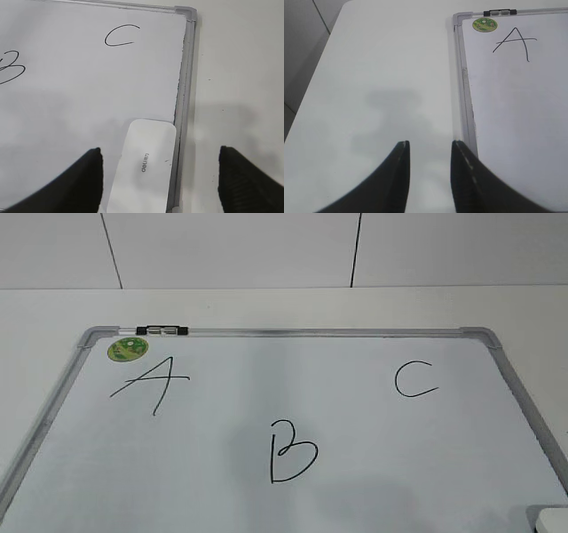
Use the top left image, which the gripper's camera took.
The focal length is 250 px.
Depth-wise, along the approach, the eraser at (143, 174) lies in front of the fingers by 12.8 cm.
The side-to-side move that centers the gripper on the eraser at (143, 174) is 1.8 cm left.
